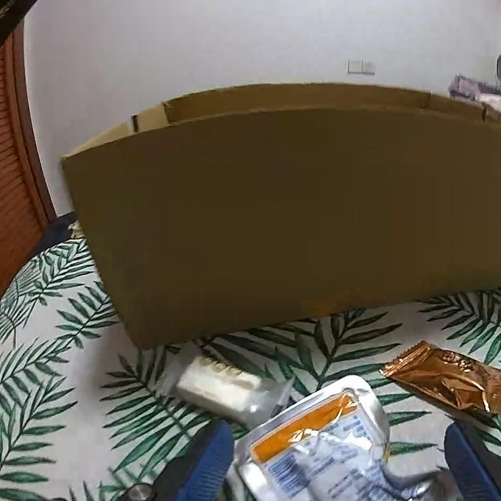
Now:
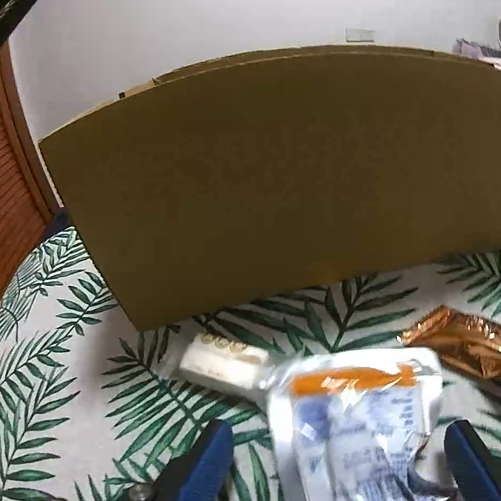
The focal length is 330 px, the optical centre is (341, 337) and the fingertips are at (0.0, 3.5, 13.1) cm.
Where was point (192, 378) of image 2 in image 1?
[188, 397]
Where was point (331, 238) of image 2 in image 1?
[324, 275]
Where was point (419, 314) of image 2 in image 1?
[401, 348]
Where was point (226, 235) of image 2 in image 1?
[228, 267]
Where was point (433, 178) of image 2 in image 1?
[420, 224]
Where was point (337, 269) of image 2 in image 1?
[327, 303]
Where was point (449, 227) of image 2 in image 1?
[433, 268]
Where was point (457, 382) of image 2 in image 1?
[433, 412]
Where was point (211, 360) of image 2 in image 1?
[207, 382]
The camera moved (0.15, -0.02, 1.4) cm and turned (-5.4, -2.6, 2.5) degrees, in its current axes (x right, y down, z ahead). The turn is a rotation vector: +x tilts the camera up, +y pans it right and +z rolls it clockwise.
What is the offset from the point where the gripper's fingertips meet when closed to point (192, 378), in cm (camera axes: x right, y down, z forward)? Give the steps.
Match in image 1: (188, 397)
Lens distortion: too large to triangulate
Depth ≈ 14.0 cm
Right of the camera ≈ -6.9 cm
Down from the camera ≈ 1.9 cm
From the fingertips = (right, down, depth) - fingertips = (-6.9, 1.9, 14.0) - (0.0, 3.5, 13.1) = (-6.9, -1.6, 0.9) cm
Between the fingers? no
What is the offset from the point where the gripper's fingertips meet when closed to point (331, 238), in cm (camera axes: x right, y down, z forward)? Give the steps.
Match in image 1: (324, 275)
Lens distortion: small
Corrected for the turn = (324, 275) rotated by (5.4, 2.6, -2.5) degrees = (335, 243)
Shift in y = 243 - 238 = 5 px, too small to triangulate
Depth ≈ 16.1 cm
Right of the camera ≈ -0.5 cm
Down from the camera ≈ -5.0 cm
From the fingertips = (right, down, depth) - fingertips = (-0.5, -5.0, 16.1) - (0.0, 3.5, 13.1) = (-0.5, -8.5, 3.0) cm
Between the fingers? no
